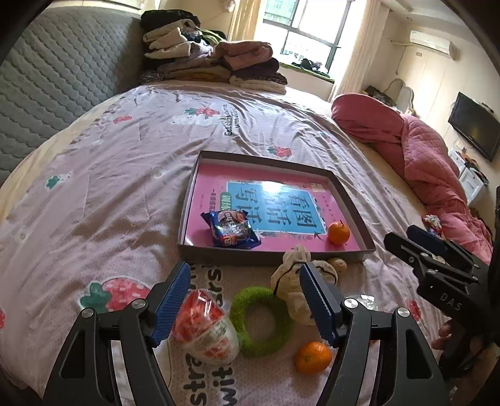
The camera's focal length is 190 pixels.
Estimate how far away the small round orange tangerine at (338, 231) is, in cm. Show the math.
Physical size: about 3.9 cm
Endpoints: (338, 220), (338, 245)
Size in the image = 245 - 220 = 25 px
Depth = focal length * physical size / size in the image = 190 * 3.9 / 25 = 29.6 cm
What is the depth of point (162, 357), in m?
0.142
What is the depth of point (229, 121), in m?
0.545
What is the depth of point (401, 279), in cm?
26.8
